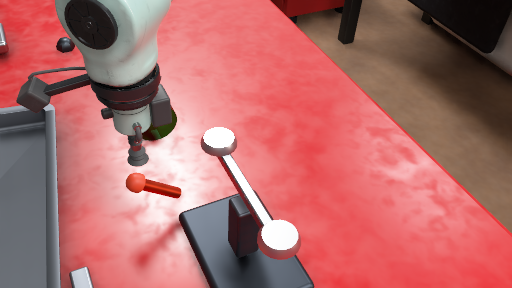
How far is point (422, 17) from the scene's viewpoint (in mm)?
2905

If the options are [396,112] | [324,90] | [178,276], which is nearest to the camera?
[178,276]

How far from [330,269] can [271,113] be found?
1.061ft

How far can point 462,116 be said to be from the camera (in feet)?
7.45

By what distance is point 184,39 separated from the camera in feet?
3.37

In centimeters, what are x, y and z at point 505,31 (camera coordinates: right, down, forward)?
(123.6, -55.7, 240.3)

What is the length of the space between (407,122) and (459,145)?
9.58 inches

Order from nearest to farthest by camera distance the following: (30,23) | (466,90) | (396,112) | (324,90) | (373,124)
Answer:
(373,124), (324,90), (30,23), (396,112), (466,90)

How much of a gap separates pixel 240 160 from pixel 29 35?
1.851 feet

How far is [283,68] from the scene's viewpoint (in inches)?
38.09

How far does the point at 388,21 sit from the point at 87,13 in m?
2.74

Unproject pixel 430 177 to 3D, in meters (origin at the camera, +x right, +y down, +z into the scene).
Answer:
(0.276, 0.053, 0.767)

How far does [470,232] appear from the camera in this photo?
0.69 m

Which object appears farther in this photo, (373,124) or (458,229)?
(373,124)

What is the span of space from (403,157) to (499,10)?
1.90m

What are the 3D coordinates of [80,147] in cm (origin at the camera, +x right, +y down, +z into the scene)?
(-28.1, 0.6, 77.6)

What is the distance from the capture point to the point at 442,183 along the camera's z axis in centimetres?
75.8

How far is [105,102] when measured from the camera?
48.1 centimetres

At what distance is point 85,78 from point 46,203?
0.807 ft

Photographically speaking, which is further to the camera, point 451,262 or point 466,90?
point 466,90

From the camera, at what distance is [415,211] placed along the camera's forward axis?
0.71 m

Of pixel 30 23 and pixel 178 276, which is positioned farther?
pixel 30 23

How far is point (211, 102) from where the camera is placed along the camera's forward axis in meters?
0.88
